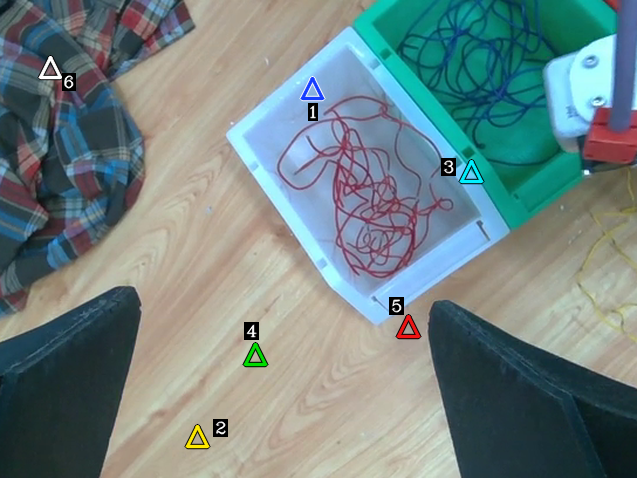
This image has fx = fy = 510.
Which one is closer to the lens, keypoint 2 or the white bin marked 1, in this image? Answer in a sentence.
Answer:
Looking at keypoint 2 and the white bin marked 1, the camera sits closer to the white bin marked 1.
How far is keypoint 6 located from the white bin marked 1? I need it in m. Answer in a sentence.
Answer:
Taking depth into account, keypoint 6 and the white bin marked 1 are 0.292 m apart.
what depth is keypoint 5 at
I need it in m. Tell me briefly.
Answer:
The camera is separated from keypoint 5 by 0.416 m.
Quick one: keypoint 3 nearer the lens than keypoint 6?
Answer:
yes
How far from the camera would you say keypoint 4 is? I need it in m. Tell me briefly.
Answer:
Keypoint 4 has a depth from the camera of 0.449 m.
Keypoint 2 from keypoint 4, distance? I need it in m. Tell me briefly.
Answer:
The Euclidean distance from keypoint 2 to keypoint 4 measures 0.098 m.
